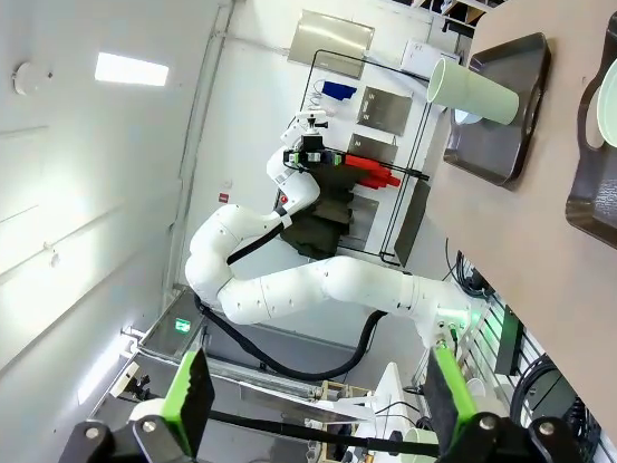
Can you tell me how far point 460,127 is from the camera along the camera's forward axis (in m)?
0.943

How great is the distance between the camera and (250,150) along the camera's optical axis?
14.386 ft

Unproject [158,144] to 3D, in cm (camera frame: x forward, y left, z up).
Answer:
(338.6, 132.9, 78.1)

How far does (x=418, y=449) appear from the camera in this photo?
0.622m

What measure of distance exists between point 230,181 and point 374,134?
1.680 meters

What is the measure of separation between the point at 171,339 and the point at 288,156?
150.32 inches

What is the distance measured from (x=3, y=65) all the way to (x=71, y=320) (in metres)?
1.920

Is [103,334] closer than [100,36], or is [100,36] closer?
[100,36]

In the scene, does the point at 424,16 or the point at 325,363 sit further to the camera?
the point at 325,363

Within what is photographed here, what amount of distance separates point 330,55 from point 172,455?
4385mm

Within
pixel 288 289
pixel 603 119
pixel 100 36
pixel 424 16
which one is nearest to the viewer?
pixel 603 119

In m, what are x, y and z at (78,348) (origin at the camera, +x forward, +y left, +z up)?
(2.743, 1.817, -0.910)

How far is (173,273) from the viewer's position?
15.630 ft

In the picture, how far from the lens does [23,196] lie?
1.740m

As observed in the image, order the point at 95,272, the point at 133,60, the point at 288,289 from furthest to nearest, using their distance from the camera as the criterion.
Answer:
the point at 95,272 > the point at 133,60 > the point at 288,289

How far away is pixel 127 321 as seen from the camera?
372.3 centimetres

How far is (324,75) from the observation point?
13.368ft

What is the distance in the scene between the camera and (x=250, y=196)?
4.539 m

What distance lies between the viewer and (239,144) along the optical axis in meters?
4.374

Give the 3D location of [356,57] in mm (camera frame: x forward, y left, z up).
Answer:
(3994, -504, 1842)

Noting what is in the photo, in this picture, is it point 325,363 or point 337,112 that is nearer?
point 337,112

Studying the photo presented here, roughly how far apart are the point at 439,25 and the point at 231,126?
253.0 centimetres

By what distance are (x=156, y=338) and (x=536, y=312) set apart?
433.6cm
